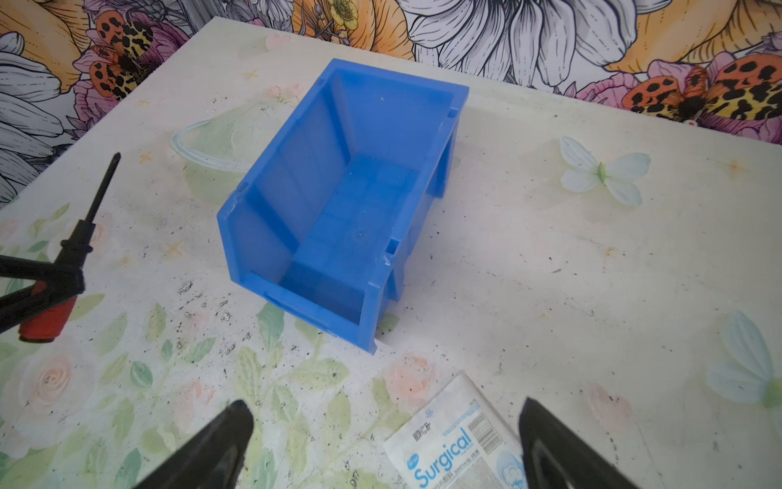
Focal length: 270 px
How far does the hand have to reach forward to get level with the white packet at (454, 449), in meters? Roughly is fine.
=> 0.08 m forward.
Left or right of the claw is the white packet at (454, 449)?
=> It's right for the white packet at (454, 449).
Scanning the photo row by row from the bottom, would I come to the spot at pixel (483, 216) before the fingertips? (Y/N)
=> N.
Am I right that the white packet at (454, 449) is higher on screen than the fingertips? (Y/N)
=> N.
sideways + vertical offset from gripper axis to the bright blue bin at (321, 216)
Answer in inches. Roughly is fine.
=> Go 3 in left and 1 in down.
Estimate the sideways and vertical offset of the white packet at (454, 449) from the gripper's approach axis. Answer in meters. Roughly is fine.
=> You'd move 0.06 m right and 0.16 m down.
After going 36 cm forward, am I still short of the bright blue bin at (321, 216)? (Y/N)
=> N
